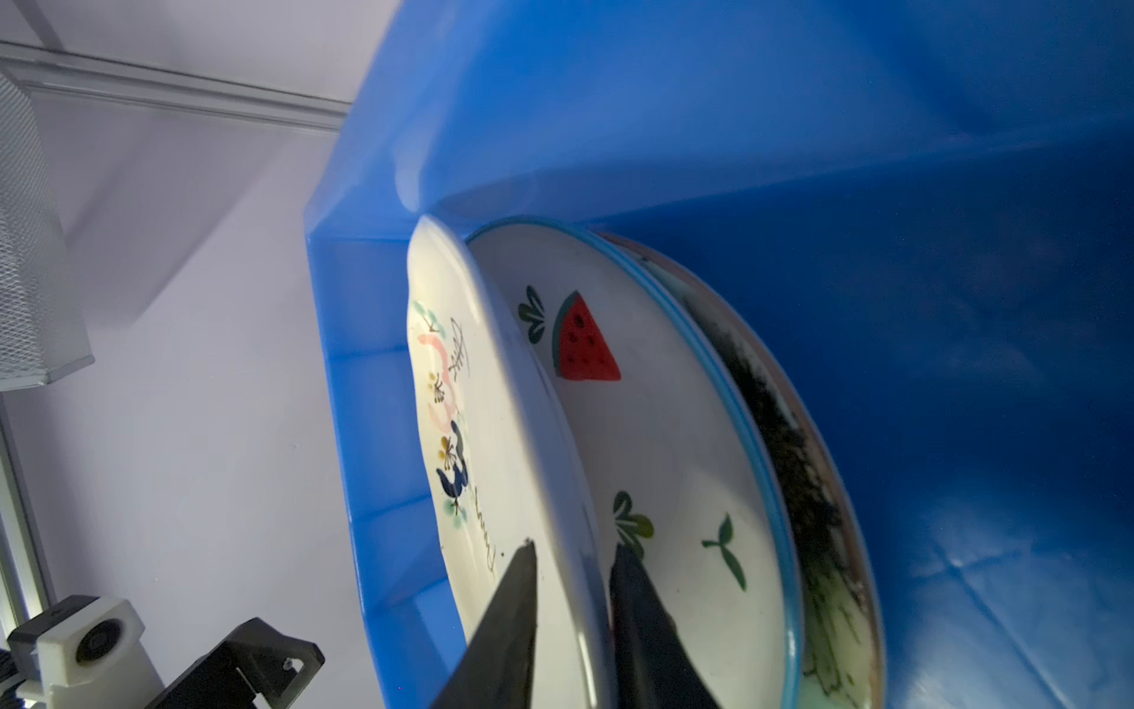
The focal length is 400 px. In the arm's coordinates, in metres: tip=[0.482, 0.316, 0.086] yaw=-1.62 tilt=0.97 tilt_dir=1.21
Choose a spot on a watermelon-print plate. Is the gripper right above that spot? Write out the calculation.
Watermelon-print plate: pixel (667, 439)
Going straight down, the gripper lands at: (665, 514)
Gap right in the image ≈ -0.001 m
Gap up in the image ≈ 0.021 m
Image right, in the arm's axes = (cos(yaw), sin(yaw)) = (cos(-1.62), sin(-1.62)) = (-0.049, -0.999)
Image up, in the arm's axes = (-sin(yaw), cos(yaw)) = (0.999, -0.049)
Move = gap right × image right + gap up × image up = -0.001 × (-0.049, -0.999) + 0.021 × (0.999, -0.049) = (0.021, 0.000) m
Target = tip + move = (0.482, 0.316) + (0.021, 0.000) = (0.503, 0.316) m
Distance to move = √(0.021² + 0.000²) = 0.021 m
Lined up (within 0.02 m)? 0.021 ≥ 0.02, so no
